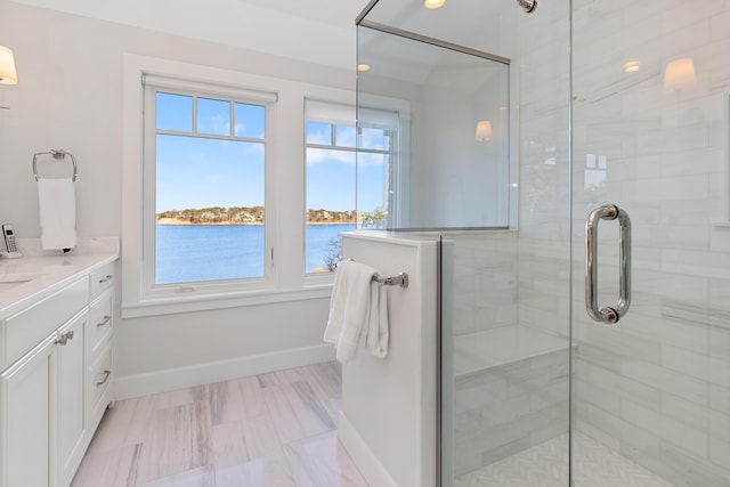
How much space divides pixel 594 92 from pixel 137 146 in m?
2.57

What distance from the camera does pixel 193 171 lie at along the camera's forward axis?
96.8 inches

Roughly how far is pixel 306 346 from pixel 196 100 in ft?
6.41

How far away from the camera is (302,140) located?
2.68 metres

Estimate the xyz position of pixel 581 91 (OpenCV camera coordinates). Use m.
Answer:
(1.06, -0.74, 1.72)

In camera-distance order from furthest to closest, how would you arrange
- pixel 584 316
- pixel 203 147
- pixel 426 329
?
pixel 203 147 > pixel 584 316 > pixel 426 329

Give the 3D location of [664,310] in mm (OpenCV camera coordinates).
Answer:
(1251, 281, 1462)

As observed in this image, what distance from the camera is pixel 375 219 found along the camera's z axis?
1.89 m

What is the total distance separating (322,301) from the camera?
280 centimetres

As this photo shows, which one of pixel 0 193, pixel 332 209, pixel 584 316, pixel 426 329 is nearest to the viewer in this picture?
pixel 426 329

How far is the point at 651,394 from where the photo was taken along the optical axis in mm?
1498

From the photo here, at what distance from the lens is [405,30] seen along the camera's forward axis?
1.90 metres

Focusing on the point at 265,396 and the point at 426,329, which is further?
the point at 265,396

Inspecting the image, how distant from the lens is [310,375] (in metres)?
2.54

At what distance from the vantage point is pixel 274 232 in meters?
2.65

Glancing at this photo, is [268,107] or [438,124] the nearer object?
[438,124]

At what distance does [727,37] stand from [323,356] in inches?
109

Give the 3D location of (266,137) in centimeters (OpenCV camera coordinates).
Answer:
(-75, -80, 264)

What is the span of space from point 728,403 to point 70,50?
11.8 ft

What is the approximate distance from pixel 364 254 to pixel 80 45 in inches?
83.9

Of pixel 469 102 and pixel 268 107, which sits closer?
pixel 469 102

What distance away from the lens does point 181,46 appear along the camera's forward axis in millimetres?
2299

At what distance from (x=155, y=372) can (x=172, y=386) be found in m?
0.14
